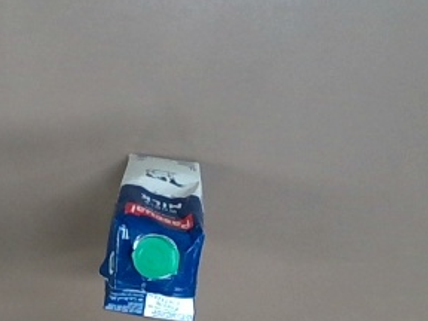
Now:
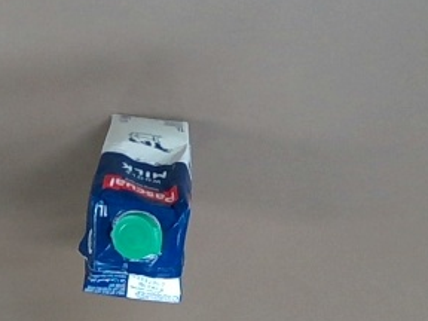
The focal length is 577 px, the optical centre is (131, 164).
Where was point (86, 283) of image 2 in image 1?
[107, 301]
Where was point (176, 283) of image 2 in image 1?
[190, 302]
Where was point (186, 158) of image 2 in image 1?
[199, 192]
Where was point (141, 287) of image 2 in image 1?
[158, 306]
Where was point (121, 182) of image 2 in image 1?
[141, 208]
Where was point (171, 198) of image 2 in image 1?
[187, 225]
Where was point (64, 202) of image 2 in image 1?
[80, 236]
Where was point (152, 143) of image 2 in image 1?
[167, 179]
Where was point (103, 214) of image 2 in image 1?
[125, 237]
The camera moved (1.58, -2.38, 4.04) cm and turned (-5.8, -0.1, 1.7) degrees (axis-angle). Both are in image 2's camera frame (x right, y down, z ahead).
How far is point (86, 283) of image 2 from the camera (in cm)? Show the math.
Match in image 1: (107, 301)
Lens distortion: small
With the camera's turn undone = (107, 301) rotated by (5.8, 0.1, -1.7) degrees = (112, 241)
Parallax in y = 241 - 283 = -42 px
Pixels from centre = 241 - 164 = 77 px
Depth = (focal length * move down - pixels from centre * move ahead) / parallax = (577 * (-2.38) - 77 * 4.04) / (-42) = (-1373.26 - 311.08) / (-42) = -1684.34 / (-42) = 40.1 cm
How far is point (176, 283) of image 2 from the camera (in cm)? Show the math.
Match in image 1: (190, 302)
Lens distortion: small
With the camera's turn undone = (190, 302) rotated by (5.8, 0.1, -1.7) degrees = (193, 240)
Parallax in y = 240 - 283 = -43 px
Pixels from centre = 240 - 164 = 76 px
Depth = (focal length * move down - pixels from centre * move ahead) / parallax = (577 * (-2.38) - 76 * 4.04) / (-43) = (-1373.26 - 307.04) / (-43) = -1680.3 / (-43) = 39.1 cm
